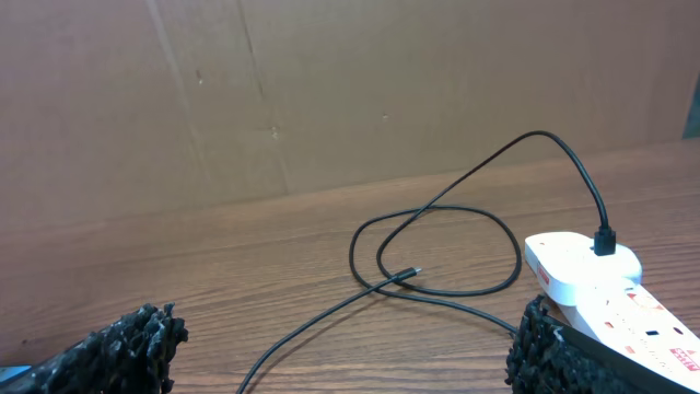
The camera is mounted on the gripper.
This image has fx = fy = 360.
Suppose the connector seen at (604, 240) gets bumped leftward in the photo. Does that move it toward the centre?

yes

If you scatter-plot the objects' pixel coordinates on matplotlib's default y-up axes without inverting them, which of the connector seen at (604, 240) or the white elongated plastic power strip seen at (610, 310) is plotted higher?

the white elongated plastic power strip

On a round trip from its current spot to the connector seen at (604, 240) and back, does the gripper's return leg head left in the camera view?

yes

